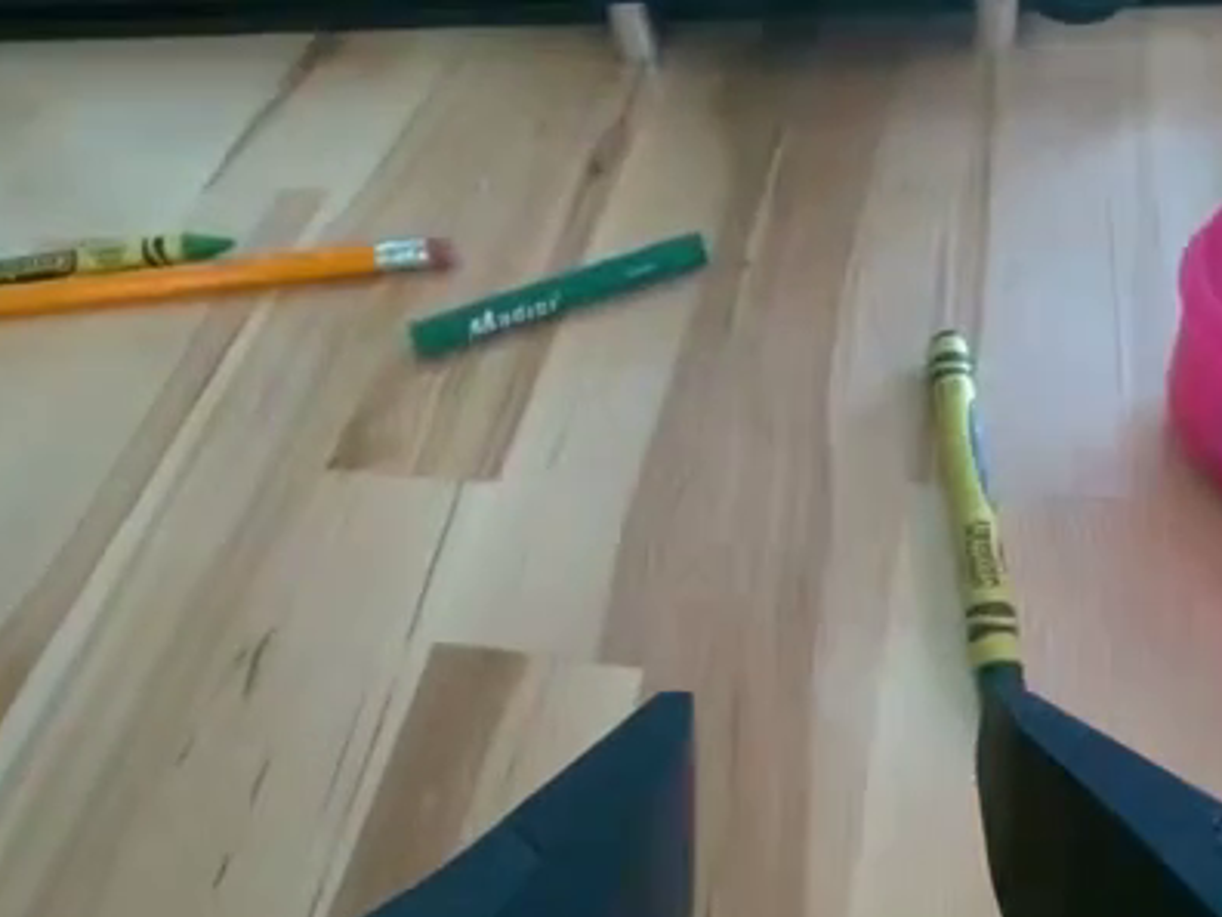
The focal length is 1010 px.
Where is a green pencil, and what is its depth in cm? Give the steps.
Pixel: (560, 297)
Endpoints: (412, 343), (709, 247)
Size in the image = √((709 - 412)² + (343 - 247)²) = 312 px
Physical size ≈ 7.6 cm
Depth = focal length · physical size / size in the image = 1010 · 7.6 / 312 = 24.6 cm
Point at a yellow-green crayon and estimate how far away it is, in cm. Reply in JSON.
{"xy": [970, 541], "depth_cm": 19.1}
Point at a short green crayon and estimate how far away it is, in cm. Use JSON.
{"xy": [72, 263], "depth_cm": 27.8}
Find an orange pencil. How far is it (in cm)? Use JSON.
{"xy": [134, 285], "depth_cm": 27.2}
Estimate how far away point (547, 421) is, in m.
0.227
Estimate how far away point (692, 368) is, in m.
0.230
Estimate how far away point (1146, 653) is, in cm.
17.7
